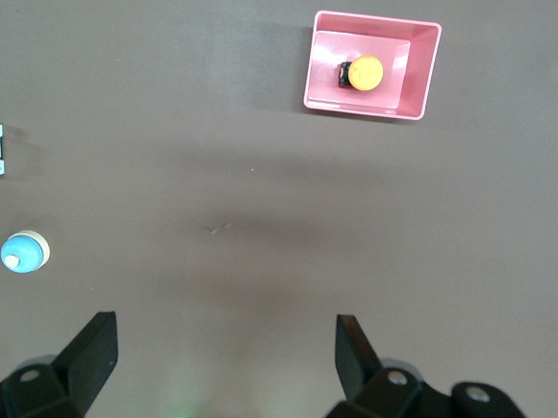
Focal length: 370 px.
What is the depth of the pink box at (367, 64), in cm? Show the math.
True size: about 15.2 cm
Edges: (309, 58), (431, 72)
Apparent size = sqrt((431 - 309)^2 + (72 - 58)^2) = 123 px
Distance from the camera = focal length * true size / apparent size = 370 * 15.2 / 123 = 45.7 cm
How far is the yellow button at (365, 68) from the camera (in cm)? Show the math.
True size: about 3.8 cm
Edges: (365, 56), (365, 90)
Apparent size = 90 - 56 = 34 px
Distance from the camera = focal length * true size / apparent size = 370 * 3.8 / 34 = 41.4 cm
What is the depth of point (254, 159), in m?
0.536
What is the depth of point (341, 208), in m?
0.550
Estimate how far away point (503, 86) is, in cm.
49.9
